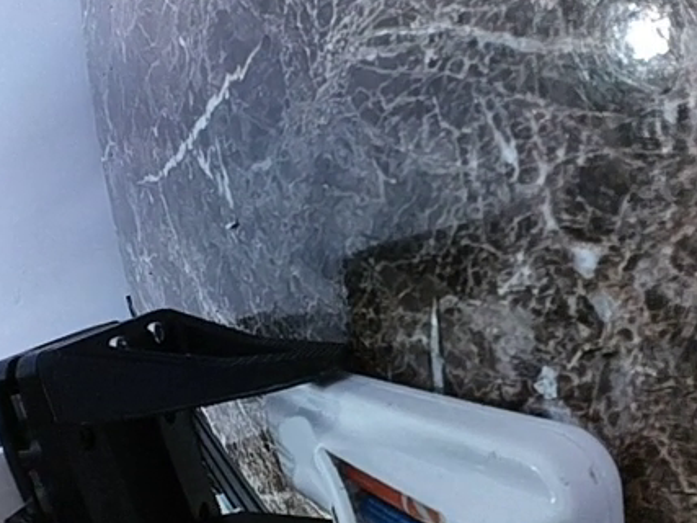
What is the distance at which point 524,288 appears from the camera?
0.295 feet

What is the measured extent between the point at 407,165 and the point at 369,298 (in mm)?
39

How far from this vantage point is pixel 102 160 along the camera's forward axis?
2.053 feet

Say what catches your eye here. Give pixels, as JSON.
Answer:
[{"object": "batteries", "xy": [399, 515]}]

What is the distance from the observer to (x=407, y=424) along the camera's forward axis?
10.6cm

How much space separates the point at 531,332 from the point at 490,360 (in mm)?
14

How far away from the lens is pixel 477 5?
83 mm

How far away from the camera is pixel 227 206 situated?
21.8cm

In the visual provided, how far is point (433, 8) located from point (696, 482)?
88 millimetres

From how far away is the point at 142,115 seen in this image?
0.334 m

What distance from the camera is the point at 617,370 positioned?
0.249 feet

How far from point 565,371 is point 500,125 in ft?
0.136

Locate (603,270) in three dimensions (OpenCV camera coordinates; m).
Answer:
(0.037, 0.001, 0.075)

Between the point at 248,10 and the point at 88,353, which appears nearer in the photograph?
the point at 88,353

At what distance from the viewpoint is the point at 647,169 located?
2.54 inches

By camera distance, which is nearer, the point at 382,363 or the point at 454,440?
the point at 454,440

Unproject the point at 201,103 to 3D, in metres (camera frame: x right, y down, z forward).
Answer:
(-0.060, -0.065, 0.219)

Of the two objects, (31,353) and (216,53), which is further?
(216,53)
